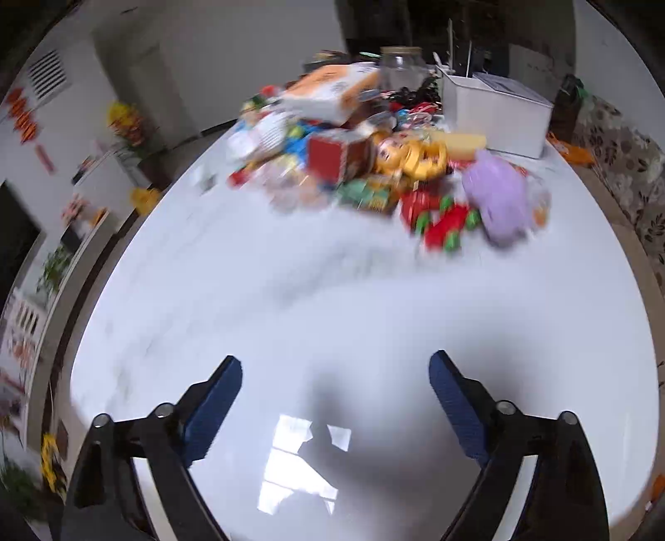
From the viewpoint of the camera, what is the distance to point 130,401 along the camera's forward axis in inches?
7.38

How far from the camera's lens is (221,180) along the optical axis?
0.381 meters

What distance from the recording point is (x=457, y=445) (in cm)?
13.1

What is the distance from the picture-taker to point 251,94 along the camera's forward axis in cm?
249.2

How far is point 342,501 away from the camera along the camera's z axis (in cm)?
12.5

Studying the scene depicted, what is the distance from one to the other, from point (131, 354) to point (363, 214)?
0.312 meters

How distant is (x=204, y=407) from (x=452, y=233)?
220mm

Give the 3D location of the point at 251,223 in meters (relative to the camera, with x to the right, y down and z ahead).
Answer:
(-0.102, -0.080, 0.292)

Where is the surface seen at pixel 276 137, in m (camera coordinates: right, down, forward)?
(-0.077, -0.199, 0.288)

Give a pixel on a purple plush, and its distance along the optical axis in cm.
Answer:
[499, 200], 18.0 cm

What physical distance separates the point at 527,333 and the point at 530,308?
2.5 cm

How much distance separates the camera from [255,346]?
201 millimetres

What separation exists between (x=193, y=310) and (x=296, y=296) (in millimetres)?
115

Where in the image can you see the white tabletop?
(333, 300)

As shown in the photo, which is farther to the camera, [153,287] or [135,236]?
[135,236]

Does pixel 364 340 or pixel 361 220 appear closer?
pixel 364 340

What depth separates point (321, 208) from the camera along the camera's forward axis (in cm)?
27.9

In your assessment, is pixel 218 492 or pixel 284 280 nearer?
pixel 218 492

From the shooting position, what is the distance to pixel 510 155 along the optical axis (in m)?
0.294

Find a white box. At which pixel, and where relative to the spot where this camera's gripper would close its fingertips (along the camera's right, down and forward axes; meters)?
(495, 112), offset (0.231, -0.291, 0.119)
